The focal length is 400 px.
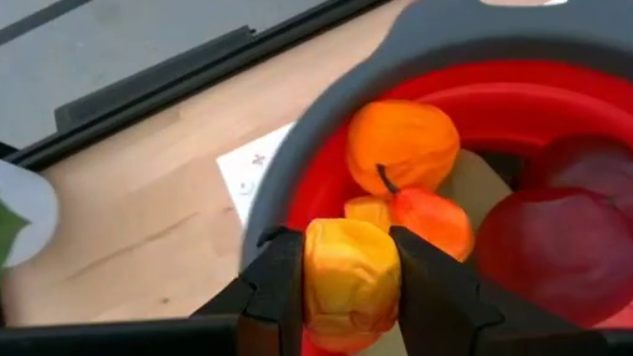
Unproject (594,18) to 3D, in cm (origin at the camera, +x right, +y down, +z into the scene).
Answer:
(10.9, -6.3, 15.6)

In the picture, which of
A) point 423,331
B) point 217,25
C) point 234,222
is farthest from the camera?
point 217,25

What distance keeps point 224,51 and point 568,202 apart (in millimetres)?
343

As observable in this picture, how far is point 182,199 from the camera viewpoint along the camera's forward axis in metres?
0.382

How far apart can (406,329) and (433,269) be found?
1.9cm

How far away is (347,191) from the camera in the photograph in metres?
0.172

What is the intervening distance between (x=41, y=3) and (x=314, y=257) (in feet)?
6.539

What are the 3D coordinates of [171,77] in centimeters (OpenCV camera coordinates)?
(-14.6, -10.0, 40.0)

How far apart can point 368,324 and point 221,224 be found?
0.299m

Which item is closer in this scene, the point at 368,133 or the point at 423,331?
the point at 423,331

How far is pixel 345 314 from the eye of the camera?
90 mm

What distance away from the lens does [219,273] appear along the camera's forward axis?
0.362 m

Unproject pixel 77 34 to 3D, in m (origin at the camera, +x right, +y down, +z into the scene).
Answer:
(-0.902, -0.543, 1.488)

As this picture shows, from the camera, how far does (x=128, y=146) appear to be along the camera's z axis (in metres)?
0.402

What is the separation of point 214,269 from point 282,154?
239 mm

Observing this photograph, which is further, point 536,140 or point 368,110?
point 536,140

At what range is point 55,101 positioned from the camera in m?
1.421

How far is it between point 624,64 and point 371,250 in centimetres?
13.5

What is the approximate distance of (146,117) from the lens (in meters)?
0.408

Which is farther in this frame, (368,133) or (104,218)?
(104,218)

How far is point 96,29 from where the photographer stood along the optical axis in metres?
1.481

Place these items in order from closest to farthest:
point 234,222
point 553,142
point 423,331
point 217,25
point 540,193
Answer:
point 423,331
point 540,193
point 553,142
point 234,222
point 217,25

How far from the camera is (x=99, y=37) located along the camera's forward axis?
1469 mm
